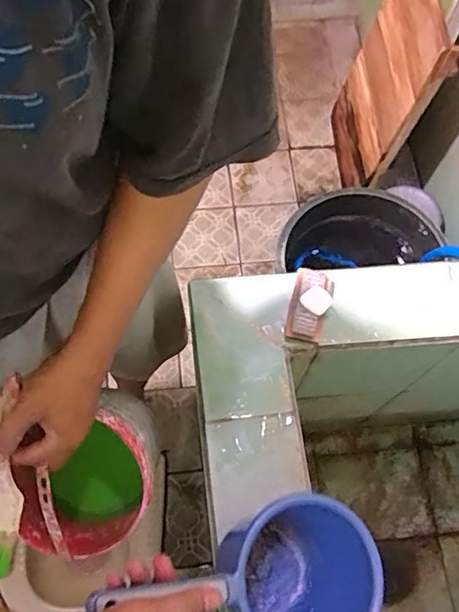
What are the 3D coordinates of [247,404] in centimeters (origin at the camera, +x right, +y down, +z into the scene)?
(2.3, 12.9, 70.3)

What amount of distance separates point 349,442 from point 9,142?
3.988 feet

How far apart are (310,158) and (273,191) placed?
0.19 meters

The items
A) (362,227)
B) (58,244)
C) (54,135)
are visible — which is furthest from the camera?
(362,227)

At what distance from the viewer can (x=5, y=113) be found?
9.70 inches

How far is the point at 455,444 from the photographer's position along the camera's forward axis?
135.8cm

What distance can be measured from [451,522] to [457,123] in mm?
1113

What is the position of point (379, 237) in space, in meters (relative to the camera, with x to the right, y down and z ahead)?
(0.353, -0.158, 1.314)

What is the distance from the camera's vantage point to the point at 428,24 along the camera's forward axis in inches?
53.81

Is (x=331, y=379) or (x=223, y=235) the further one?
(x=223, y=235)

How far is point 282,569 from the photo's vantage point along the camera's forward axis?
1.920ft

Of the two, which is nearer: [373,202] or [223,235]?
[373,202]

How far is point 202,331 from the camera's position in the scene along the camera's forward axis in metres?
0.74

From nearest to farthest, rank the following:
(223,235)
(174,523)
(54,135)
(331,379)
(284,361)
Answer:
1. (54,135)
2. (284,361)
3. (331,379)
4. (174,523)
5. (223,235)

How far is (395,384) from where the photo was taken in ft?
3.04

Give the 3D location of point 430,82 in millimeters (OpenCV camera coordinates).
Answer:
(473, -523, 1342)

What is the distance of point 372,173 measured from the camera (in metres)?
1.64

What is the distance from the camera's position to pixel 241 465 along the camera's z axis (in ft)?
2.22

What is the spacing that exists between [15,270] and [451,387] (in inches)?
36.34

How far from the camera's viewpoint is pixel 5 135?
0.26m

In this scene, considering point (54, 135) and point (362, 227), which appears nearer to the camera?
point (54, 135)

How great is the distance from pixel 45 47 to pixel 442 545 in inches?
52.55

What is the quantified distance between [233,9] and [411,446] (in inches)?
48.72
